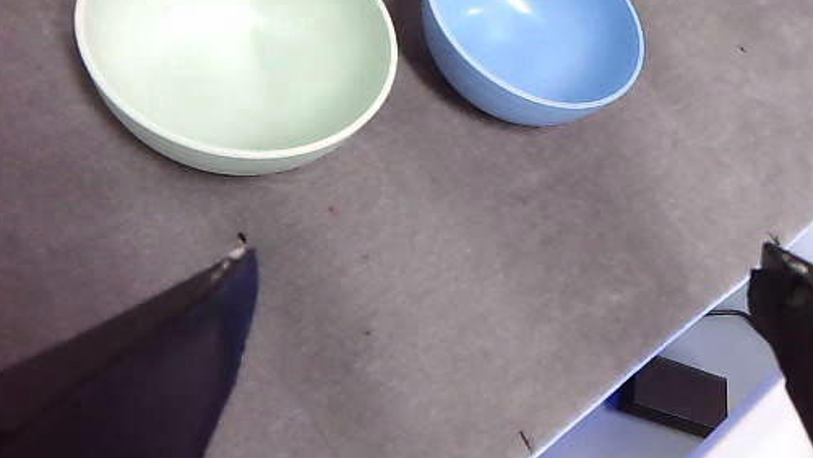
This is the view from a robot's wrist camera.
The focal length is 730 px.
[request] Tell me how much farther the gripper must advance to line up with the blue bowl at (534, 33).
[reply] ~35.1 cm
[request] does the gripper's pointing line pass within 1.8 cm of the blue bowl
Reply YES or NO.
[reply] NO
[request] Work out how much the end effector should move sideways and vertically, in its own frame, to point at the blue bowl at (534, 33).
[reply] right 1.7 cm, down 4.0 cm
